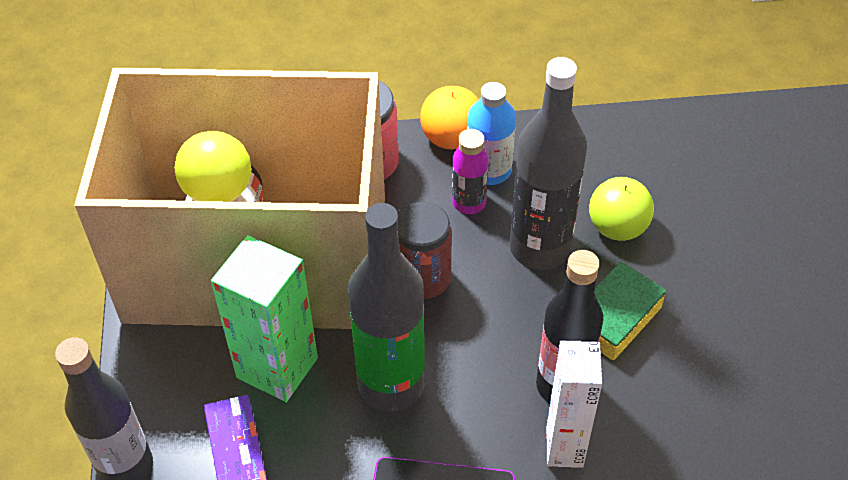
What's the camera depth reading for the box at (266, 317)?
Answer: 1.16 m.
Which one's nearer, the bottle at (102, 416) or the sponge at (626, 307)?
Answer: The bottle.
How far would I have to move to get from the box at (266, 317) to the bottle at (102, 416) in a straight line?
Answer: 0.18 m.
Please tell me the depth of the point at (637, 308) as seen from the camera.
Answer: 1.32 m.
depth of the point at (255, 358)
Answer: 1.24 m.
Judging from the image, how far is the point at (396, 303) from the sponge at (626, 307)?
Answer: 0.32 m.
Which is farther away in this picture, the point at (771, 395) or the point at (575, 351)?
Answer: The point at (771, 395).
